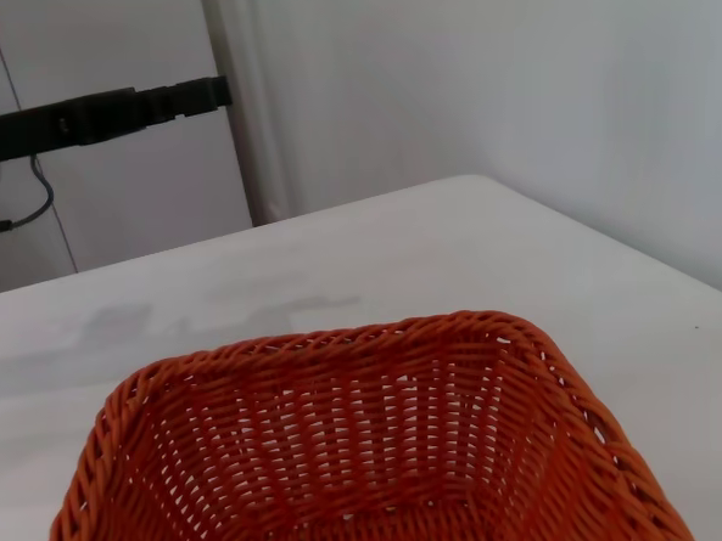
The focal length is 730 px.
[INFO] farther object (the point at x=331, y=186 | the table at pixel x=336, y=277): point at x=331, y=186
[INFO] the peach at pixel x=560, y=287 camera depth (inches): not in this picture
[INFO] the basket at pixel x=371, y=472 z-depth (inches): 14.9
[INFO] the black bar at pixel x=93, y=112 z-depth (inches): 17.0
